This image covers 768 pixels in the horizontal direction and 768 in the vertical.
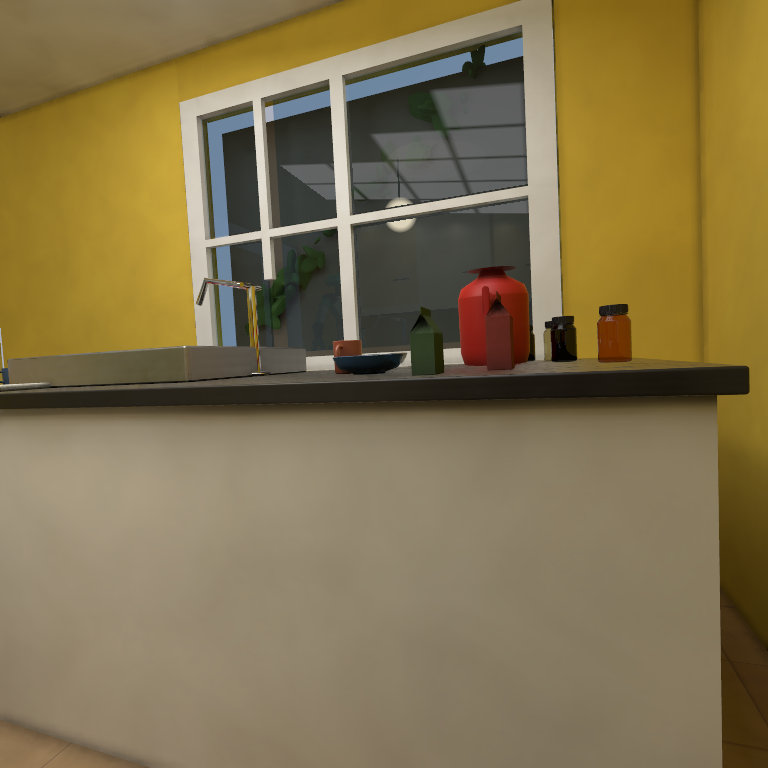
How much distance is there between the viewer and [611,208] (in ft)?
6.316

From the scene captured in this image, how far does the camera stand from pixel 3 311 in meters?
3.218

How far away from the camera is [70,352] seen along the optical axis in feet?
9.934

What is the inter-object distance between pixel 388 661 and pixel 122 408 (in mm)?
780

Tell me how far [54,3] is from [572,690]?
129.68 inches

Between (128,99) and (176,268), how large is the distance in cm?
105.8

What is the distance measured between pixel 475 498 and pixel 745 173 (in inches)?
56.31

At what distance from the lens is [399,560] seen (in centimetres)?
83.9

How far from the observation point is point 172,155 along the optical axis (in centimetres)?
265.0

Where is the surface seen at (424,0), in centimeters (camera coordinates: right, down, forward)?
(18.7, -177.3, 212.2)

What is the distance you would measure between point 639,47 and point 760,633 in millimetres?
2180

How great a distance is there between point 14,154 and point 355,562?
377.8 cm

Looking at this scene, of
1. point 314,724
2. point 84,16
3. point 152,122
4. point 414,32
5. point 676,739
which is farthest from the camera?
point 152,122

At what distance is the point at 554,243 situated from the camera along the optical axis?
6.525 ft

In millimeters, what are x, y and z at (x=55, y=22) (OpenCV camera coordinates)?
(-1641, -1806, 2293)

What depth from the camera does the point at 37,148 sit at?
300.3 centimetres

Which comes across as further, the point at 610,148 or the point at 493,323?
the point at 610,148

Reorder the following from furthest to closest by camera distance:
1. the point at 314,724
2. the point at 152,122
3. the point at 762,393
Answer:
the point at 152,122
the point at 762,393
the point at 314,724

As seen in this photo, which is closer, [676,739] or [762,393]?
[676,739]

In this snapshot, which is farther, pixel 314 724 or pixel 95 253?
pixel 95 253

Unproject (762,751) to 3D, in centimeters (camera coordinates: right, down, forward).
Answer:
(86.1, 83.6, 104.4)

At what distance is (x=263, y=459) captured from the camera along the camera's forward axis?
922 millimetres

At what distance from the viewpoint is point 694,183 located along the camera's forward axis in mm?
1823
